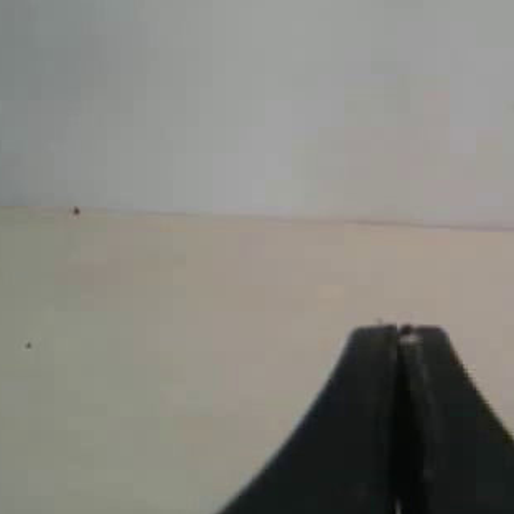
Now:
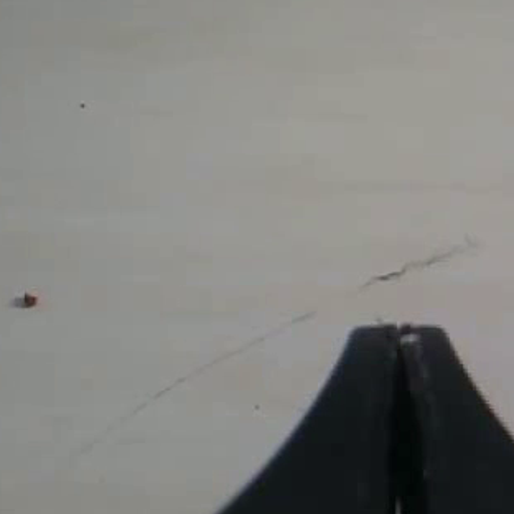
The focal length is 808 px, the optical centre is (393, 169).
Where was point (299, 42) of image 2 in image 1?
[250, 279]
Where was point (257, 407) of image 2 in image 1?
out of view
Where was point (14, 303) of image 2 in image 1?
out of view
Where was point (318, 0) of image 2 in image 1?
[271, 237]
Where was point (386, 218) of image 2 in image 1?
hidden
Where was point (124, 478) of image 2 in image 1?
out of view
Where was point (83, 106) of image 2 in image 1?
[29, 345]
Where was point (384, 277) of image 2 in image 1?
out of view
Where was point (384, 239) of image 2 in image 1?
hidden
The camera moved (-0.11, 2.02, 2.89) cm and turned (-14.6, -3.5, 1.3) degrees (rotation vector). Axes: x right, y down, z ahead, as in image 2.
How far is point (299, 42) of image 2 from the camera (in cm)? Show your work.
Same point in image 1: (250, 279)
Lens distortion: small
With the camera's turn undone = (250, 279) rotated by (14.6, 3.5, -1.3) degrees = (301, 75)
Shift in y = 75 - 42 = 33 px
Pixels from centre = 75 - 169 = -94 px
Depth = (focal length * move down - pixels from centre * move ahead) / shift = (808 * 2.02 - (-94) * 2.89) / 33 = (1632.16 - (-271.66)) / 33 = 1903.82 / 33 = 57.7 cm
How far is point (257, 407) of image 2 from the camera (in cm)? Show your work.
Same point in image 1: out of view, so can't triangulate
Depth: about 32.1 cm
